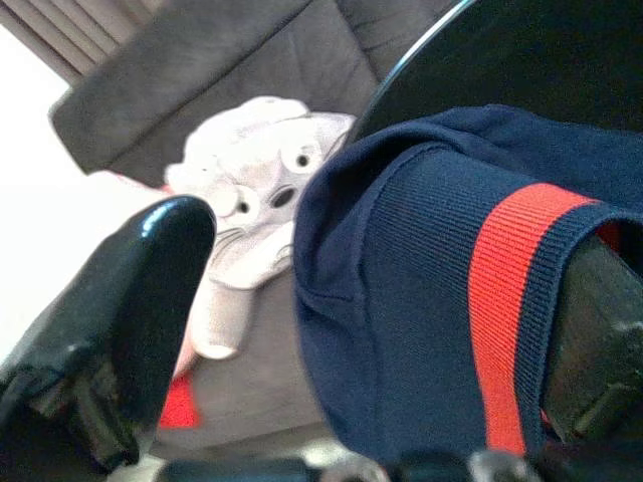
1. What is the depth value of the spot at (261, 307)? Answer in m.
0.710 metres from the camera.
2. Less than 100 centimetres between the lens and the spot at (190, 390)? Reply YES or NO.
YES
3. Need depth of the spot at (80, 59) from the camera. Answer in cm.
The camera is 95.9 centimetres from the spot at (80, 59).
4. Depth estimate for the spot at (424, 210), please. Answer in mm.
Depth: 108 millimetres.
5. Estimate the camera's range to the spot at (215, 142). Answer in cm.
The spot at (215, 142) sits about 64.2 centimetres away.
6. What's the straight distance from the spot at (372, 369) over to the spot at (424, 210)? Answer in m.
Estimated: 0.069 metres.
